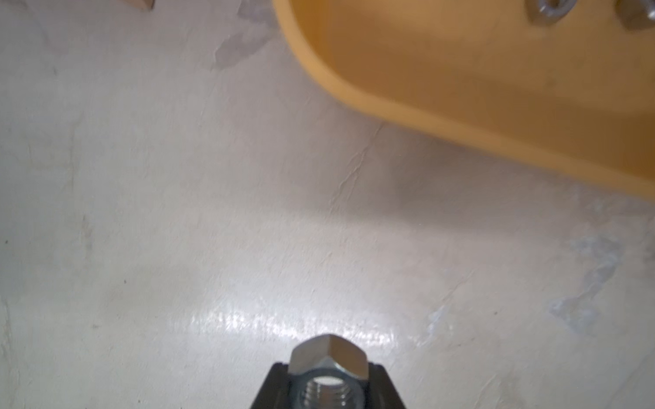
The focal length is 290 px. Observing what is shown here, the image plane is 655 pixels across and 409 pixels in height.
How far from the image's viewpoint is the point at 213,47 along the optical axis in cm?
17.6

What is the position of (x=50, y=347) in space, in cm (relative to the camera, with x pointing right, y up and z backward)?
(-19.2, -9.3, -20.0)

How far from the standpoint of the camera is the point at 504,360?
182 millimetres

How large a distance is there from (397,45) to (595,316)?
192mm

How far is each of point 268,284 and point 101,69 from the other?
0.159 metres

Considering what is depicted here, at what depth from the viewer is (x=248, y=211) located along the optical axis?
184 millimetres

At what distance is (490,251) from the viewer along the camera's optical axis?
0.580 ft

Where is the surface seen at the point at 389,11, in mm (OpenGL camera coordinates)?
(33, 96, -161)

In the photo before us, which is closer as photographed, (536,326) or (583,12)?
(583,12)

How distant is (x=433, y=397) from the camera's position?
7.35 inches

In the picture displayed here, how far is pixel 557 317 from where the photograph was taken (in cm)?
17.8

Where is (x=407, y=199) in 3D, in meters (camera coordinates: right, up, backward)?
(0.048, 0.002, -0.177)

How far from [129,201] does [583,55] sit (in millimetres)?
274

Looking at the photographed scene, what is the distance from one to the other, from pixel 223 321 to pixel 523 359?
0.632 feet

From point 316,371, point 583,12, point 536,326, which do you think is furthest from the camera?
point 536,326

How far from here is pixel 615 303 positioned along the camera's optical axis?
0.574 feet

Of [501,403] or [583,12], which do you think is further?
[501,403]

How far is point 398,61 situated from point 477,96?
0.047m

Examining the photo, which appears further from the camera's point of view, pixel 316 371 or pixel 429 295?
pixel 429 295

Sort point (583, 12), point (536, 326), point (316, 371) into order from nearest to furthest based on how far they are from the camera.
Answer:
point (316, 371)
point (583, 12)
point (536, 326)

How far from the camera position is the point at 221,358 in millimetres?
193

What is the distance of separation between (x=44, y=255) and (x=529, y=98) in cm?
31.2

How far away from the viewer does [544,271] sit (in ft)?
0.577
